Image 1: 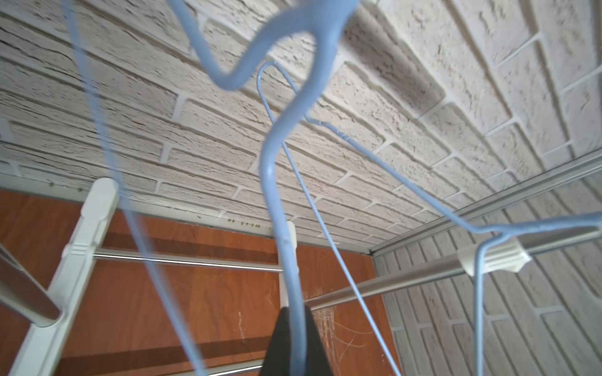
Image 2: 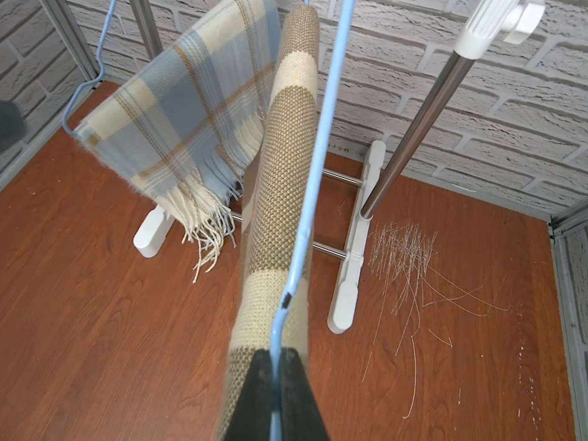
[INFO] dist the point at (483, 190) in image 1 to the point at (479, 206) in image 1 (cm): 6.4
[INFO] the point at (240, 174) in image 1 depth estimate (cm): 39.2
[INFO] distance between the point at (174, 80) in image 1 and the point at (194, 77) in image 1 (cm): 2.4
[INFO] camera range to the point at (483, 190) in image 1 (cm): 51.6
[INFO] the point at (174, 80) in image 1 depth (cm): 25.0
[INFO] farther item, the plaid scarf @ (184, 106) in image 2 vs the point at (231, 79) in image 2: point at (231, 79) in image 2
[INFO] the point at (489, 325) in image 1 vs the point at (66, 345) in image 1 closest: point at (66, 345) in image 1
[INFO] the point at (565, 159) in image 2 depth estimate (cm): 55.8
